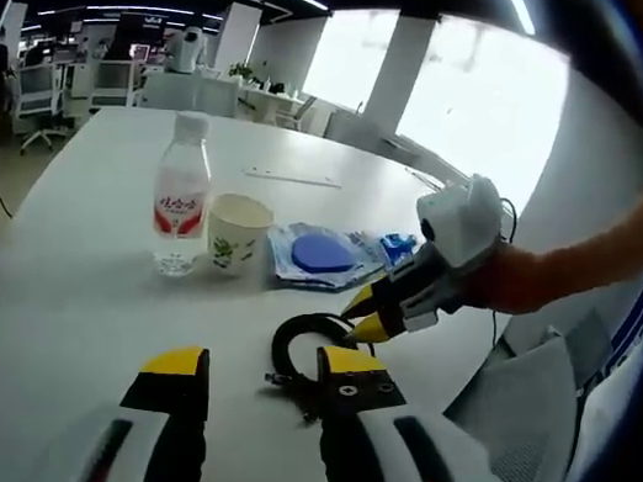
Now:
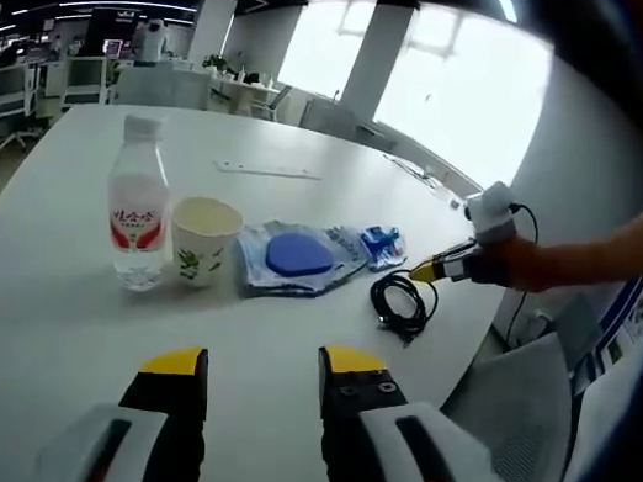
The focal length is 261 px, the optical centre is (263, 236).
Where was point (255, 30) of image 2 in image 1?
[280, 40]
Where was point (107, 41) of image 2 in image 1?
[134, 45]
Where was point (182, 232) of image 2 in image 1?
[220, 222]
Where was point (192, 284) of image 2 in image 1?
[224, 272]
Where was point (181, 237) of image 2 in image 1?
[218, 227]
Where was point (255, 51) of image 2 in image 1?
[280, 61]
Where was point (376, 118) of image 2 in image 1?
[398, 132]
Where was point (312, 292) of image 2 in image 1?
[333, 288]
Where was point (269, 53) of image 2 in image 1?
[294, 64]
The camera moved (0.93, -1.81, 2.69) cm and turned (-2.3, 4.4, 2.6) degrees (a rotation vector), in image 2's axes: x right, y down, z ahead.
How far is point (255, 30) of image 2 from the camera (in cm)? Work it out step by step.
Same point in image 1: (280, 40)
Lens distortion: too large to triangulate
Estimated depth ~ 459.0 cm
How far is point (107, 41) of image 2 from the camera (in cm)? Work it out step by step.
Same point in image 1: (134, 45)
Lens distortion: too large to triangulate
Estimated depth ~ 202.0 cm
